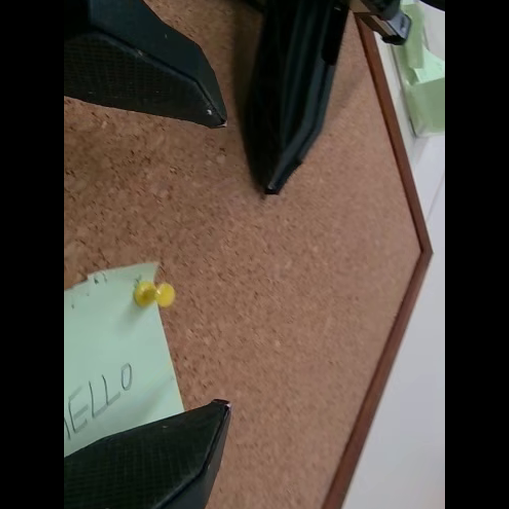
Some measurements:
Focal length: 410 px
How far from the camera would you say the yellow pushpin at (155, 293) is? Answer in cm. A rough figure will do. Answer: 12
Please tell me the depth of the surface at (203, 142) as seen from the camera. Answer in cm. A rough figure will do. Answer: 15
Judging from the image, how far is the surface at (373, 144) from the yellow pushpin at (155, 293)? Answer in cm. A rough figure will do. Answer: 20
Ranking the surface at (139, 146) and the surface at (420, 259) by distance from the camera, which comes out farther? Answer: surface at (420, 259)
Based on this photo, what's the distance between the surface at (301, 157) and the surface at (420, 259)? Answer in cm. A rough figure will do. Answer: 21
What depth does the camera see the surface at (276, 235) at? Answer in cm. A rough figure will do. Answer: 18
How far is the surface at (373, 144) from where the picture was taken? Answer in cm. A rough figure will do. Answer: 27
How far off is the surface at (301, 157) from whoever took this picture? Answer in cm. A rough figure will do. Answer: 17
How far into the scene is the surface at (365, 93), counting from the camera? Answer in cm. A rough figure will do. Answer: 26
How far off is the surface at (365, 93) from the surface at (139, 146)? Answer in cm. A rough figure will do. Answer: 19
